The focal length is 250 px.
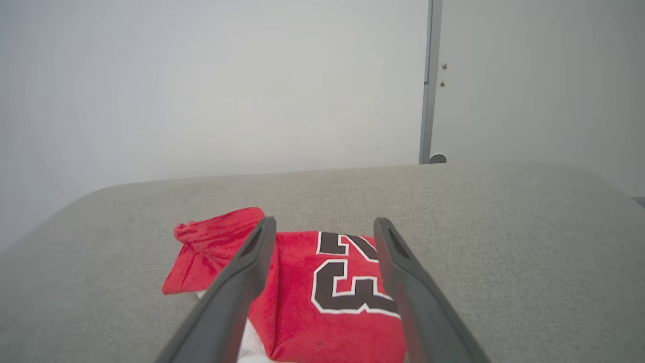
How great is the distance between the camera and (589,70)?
0.540 m

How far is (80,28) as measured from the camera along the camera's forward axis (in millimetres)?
548

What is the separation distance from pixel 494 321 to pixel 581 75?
2.217ft

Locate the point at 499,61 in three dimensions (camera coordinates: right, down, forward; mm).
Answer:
(413, -279, 568)

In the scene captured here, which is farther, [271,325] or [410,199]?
[410,199]

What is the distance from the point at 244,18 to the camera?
1.707ft

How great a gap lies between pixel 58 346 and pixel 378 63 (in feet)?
2.180

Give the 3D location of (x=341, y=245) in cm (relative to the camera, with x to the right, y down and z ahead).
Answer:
(1.9, 6.1, 23.8)

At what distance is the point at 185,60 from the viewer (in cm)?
59.3

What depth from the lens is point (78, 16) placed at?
20.97 inches

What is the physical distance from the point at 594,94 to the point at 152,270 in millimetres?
959

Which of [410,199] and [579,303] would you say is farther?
[410,199]

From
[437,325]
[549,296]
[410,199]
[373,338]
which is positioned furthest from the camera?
[410,199]

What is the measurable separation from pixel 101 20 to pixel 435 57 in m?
0.766

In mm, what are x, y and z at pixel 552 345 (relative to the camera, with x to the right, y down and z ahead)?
(182, 129, 187)

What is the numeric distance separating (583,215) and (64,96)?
1.154 m

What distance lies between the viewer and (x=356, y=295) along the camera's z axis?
0.649 feet

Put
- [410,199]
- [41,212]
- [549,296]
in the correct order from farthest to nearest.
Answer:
[41,212], [410,199], [549,296]

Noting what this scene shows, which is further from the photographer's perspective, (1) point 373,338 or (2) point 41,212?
(2) point 41,212

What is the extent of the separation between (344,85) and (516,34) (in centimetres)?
39.3

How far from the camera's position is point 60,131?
2.458 ft

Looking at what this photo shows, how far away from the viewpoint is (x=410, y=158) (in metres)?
0.650

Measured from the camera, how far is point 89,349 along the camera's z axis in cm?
24.8
